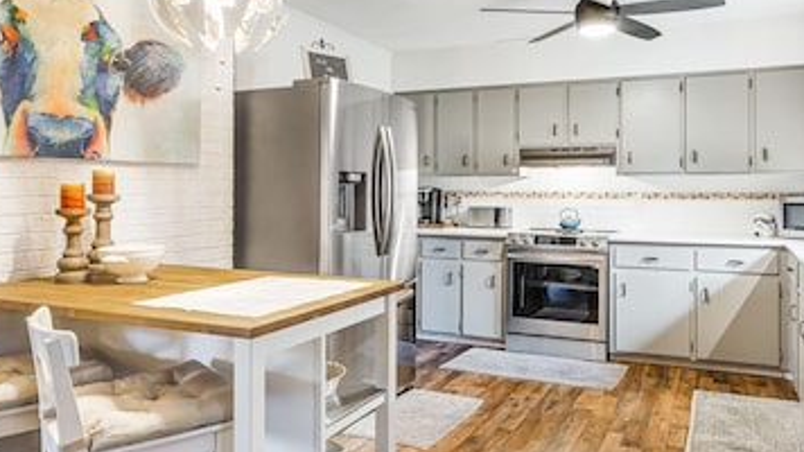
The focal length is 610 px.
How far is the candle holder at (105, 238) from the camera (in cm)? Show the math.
Opposite edges: (104, 194), (101, 282)
True span ≈ 33.8 cm
Span in the image = √((104 − 101)² + (282 − 194)²) = 88 px
Depth = focal length × true span / span in the image = 610 × 33.8 / 88 = 234.3 cm
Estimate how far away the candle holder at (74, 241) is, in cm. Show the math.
Opposite edges: (73, 209), (72, 282)
True span ≈ 27.0 cm
Span in the image = √((73 − 72)² + (282 − 209)²) = 73 px
Depth = focal length × true span / span in the image = 610 × 27.0 / 73 = 225.6 cm
